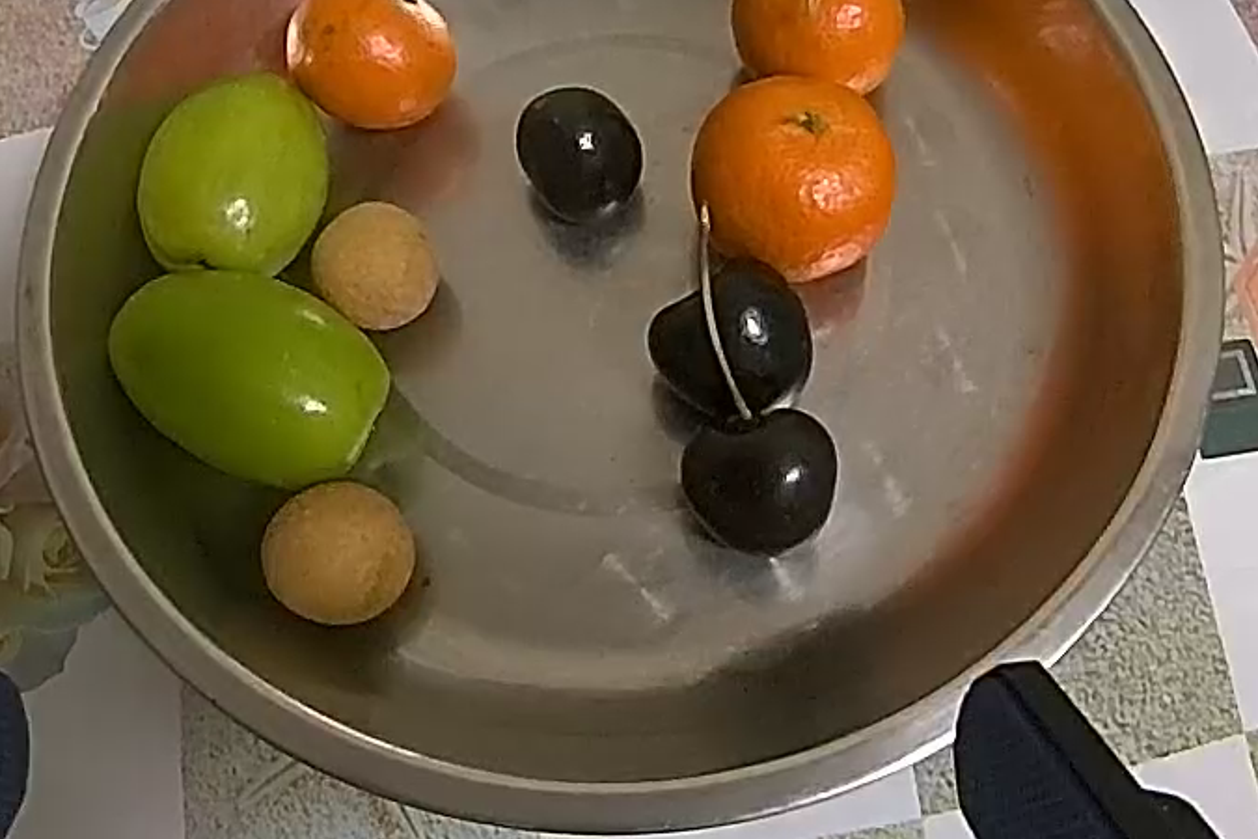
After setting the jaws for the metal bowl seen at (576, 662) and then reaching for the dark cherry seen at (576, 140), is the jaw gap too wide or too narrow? too wide
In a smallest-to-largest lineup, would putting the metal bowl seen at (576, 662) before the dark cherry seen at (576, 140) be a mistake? yes
